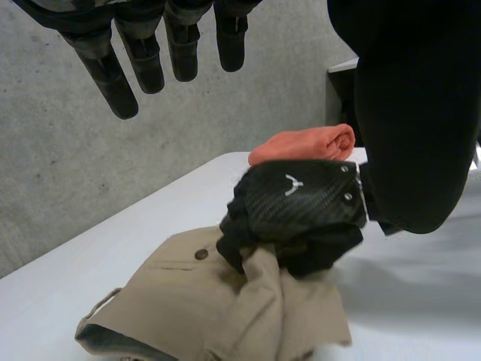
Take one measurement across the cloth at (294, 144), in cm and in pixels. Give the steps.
Physical span ≈ 23.3 cm
Edges: (257, 147), (355, 141)
Apparent span = √((355 − 257)² + (147 − 141)²) = 98 px
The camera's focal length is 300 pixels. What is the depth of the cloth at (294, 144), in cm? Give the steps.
Depth = focal length × physical span / apparent span = 300 × 23.3 / 98 = 71.3 cm
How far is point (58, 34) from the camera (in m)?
0.607
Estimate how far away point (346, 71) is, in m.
1.911
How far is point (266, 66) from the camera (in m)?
1.196
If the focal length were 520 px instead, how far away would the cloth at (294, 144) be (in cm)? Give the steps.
Depth = focal length × physical span / apparent span = 520 × 23.3 / 98 = 123.6 cm
